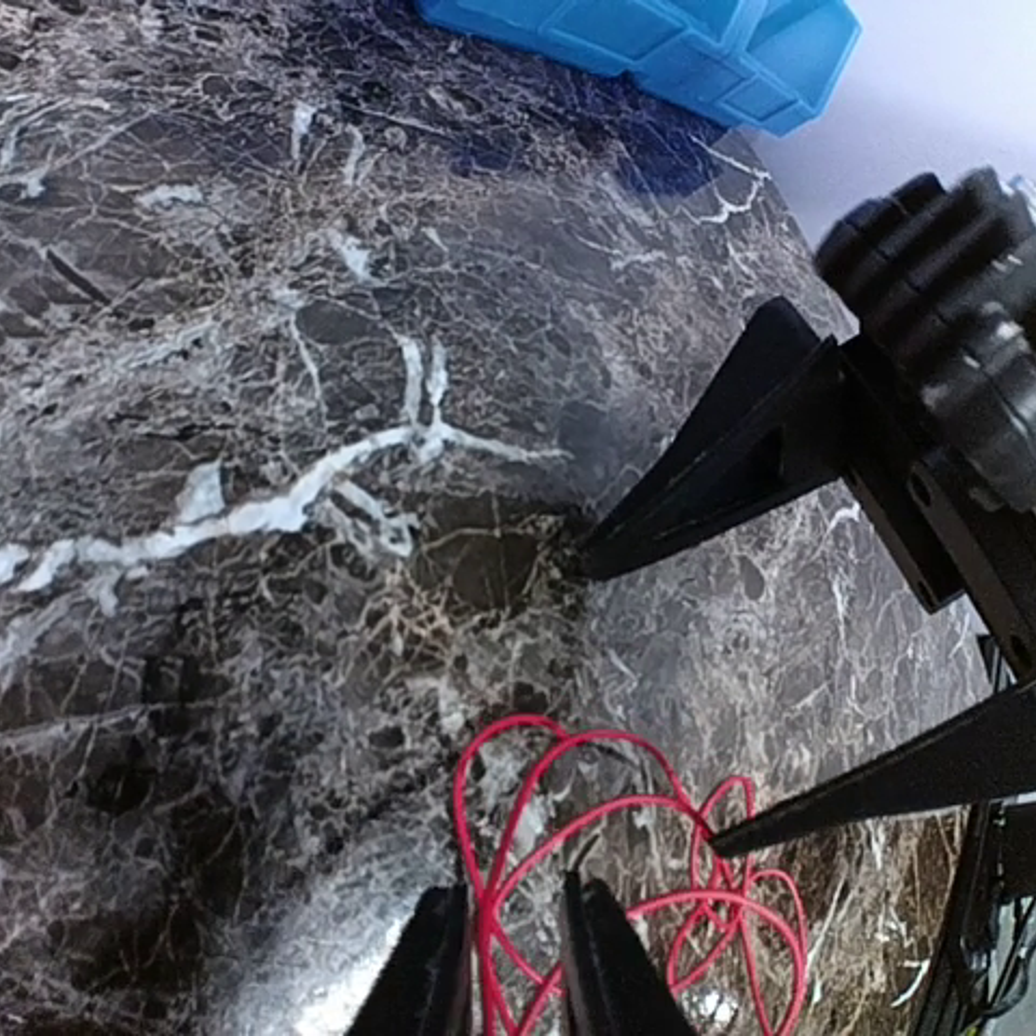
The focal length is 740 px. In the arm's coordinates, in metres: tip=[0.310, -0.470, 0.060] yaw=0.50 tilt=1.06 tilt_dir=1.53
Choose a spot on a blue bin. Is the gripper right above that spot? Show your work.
Blue bin: pixel (745, 63)
Spot straight below the gripper: (358, 893)
Gap right in the image ≈ 0.140 m
Gap up in the image ≈ 0.336 m
Image right, in the arm's axes = (cos(yaw), sin(yaw)) = (cos(0.50), sin(0.50)) = (0.878, 0.479)
Image up, in the arm's axes = (-sin(yaw), cos(yaw)) = (-0.479, 0.878)
Move = gap right × image right + gap up × image up = 0.140 × (0.878, 0.479) + 0.336 × (-0.479, 0.878) = (-0.038, 0.362) m
Target = tip + move = (0.310, -0.470) + (-0.038, 0.362) = (0.272, -0.108) m
Distance to move = √((-0.038)² + 0.362²) = 0.364 m
Lined up (within 0.02 m)? 0.364 ≥ 0.02, so no
